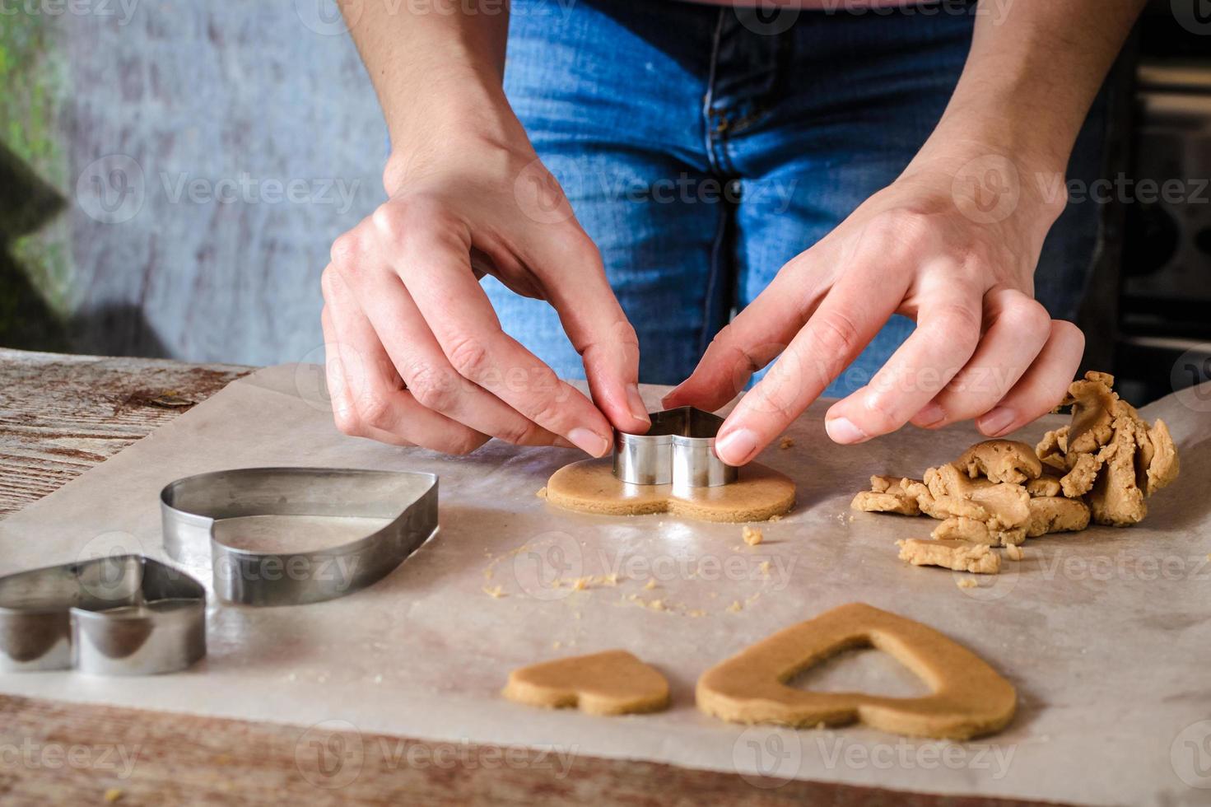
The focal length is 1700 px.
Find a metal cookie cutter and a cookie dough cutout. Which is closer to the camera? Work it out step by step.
Metal cookie cutter: at (298, 499), depth ≈ 57.7 cm
Cookie dough cutout: at (846, 629), depth ≈ 48.8 cm
Depths: 48.8 < 57.7
Answer: cookie dough cutout
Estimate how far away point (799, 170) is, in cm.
79.2
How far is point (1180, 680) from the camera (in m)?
0.471
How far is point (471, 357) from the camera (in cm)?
57.5
